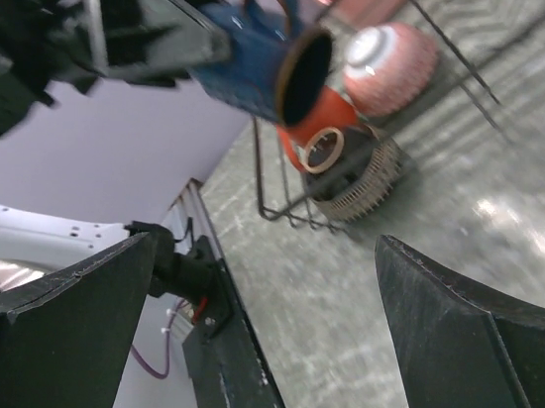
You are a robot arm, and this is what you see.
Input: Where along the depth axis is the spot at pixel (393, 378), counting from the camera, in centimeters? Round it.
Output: Approximately 34 centimeters.
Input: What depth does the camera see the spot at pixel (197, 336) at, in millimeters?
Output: Maybe 582 millimeters.
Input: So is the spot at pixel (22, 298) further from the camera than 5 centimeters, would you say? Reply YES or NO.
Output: YES
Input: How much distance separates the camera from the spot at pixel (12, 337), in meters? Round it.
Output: 0.07 meters from the camera.
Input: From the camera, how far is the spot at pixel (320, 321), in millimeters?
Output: The camera is 425 millimeters from the spot at pixel (320, 321).
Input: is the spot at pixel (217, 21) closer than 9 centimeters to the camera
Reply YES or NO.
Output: NO
